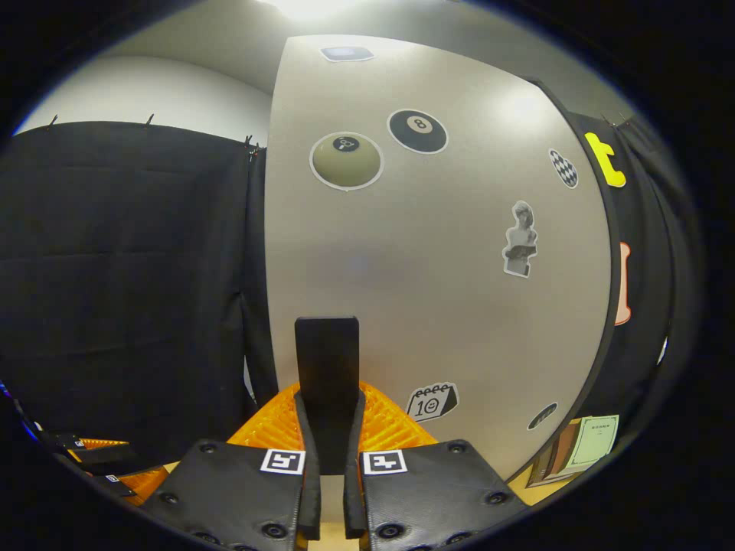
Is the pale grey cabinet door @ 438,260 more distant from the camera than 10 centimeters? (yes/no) yes
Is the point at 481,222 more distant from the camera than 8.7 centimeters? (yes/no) yes
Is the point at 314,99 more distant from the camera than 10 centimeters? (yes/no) yes
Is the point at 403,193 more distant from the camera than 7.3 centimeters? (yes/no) yes
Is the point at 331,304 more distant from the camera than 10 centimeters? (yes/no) yes
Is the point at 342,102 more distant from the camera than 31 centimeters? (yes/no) no
